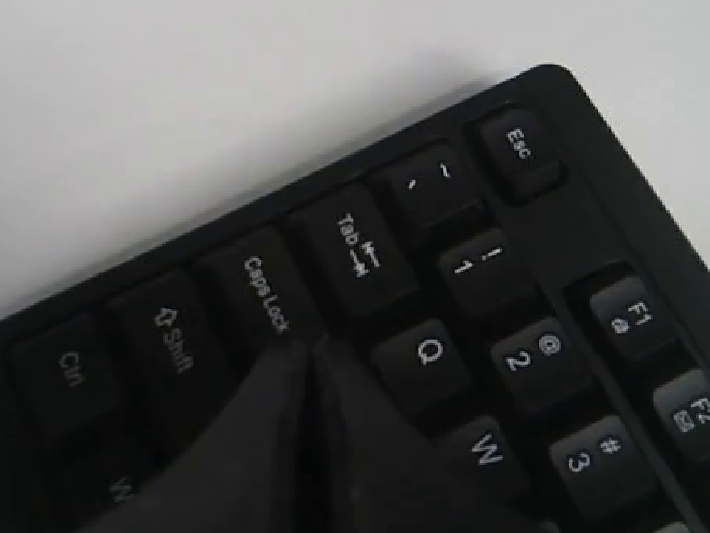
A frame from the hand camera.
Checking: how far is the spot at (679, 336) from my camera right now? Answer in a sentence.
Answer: The spot at (679, 336) sits 14.3 centimetres from the camera.
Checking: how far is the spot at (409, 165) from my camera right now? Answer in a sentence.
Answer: The spot at (409, 165) sits 15.0 centimetres from the camera.
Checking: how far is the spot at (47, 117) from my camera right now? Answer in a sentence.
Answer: The spot at (47, 117) sits 16.7 centimetres from the camera.
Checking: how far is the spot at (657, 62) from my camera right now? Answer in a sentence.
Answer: The spot at (657, 62) sits 18.4 centimetres from the camera.
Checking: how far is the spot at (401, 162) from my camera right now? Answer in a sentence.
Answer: The spot at (401, 162) sits 15.0 centimetres from the camera.
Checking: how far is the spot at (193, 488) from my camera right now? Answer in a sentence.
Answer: The spot at (193, 488) sits 7.3 centimetres from the camera.
